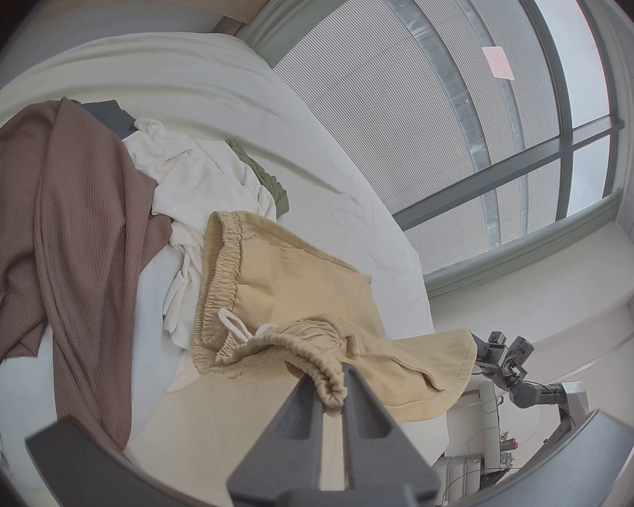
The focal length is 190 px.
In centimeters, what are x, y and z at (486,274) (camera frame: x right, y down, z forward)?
(169.3, 19.2, 149.3)

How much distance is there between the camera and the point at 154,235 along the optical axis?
0.154 m

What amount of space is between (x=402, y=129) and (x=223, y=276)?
1.307 metres

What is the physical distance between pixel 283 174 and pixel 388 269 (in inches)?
21.26

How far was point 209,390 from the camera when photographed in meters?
0.164

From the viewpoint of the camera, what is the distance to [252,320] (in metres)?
0.185

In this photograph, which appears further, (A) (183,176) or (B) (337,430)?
(B) (337,430)

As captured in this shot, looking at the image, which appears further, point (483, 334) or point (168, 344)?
point (483, 334)

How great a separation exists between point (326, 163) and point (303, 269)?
478 mm

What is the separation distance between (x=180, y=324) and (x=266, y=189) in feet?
0.763

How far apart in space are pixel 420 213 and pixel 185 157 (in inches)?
59.06

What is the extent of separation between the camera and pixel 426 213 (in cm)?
130.4

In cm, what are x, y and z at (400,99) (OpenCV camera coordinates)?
(46.5, -89.7, 87.6)

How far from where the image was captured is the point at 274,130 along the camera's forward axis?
474mm

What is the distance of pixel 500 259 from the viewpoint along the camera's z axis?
52.16 inches

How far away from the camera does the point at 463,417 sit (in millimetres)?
1383

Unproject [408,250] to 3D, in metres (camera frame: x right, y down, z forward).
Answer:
(0.642, -0.027, 1.268)

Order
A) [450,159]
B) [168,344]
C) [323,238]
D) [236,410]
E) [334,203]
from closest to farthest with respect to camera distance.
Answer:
1. [168,344]
2. [236,410]
3. [323,238]
4. [334,203]
5. [450,159]

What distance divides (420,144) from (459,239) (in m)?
0.897

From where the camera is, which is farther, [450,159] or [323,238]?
[450,159]

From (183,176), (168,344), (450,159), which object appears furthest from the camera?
(450,159)

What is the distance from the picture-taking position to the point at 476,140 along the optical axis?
93.7 cm

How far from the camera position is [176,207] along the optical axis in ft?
0.578
